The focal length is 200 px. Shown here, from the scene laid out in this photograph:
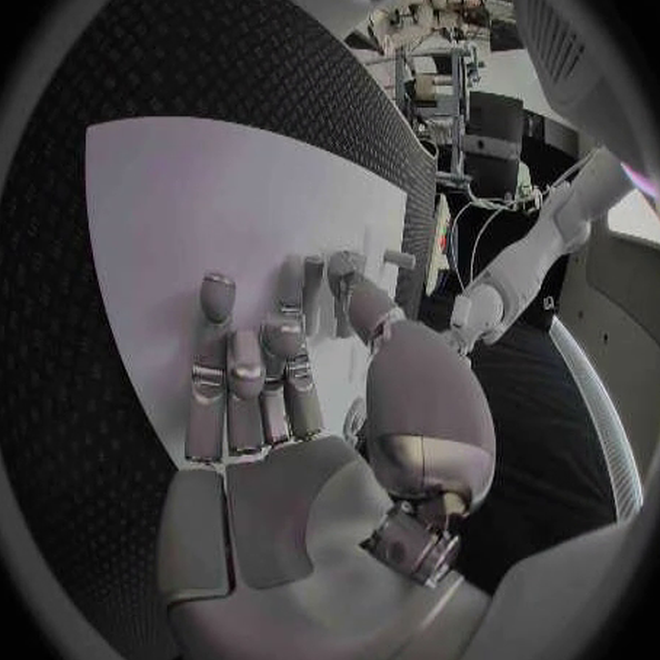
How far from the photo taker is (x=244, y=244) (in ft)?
0.33

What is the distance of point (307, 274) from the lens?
5.26 inches

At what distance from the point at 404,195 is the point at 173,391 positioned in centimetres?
36.3

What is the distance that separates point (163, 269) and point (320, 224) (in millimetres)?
114

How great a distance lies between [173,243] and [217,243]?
23 mm

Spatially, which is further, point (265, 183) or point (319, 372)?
point (319, 372)

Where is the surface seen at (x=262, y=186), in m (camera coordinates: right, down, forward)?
(-0.040, -0.068, 0.099)

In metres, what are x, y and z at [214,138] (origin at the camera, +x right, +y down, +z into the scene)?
(-0.057, -0.076, 0.068)

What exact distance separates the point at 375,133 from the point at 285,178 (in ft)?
0.51

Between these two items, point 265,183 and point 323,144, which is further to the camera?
point 323,144

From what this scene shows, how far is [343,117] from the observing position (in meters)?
0.14

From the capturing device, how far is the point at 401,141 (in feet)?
0.80

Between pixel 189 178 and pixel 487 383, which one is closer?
pixel 189 178

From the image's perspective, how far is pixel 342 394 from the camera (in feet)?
0.88

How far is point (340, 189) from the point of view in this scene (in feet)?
0.51

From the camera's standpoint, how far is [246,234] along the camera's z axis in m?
0.10

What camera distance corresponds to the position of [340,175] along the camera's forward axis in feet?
0.49

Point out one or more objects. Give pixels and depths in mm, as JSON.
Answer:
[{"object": "board", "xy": [199, 194], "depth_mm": 73}]
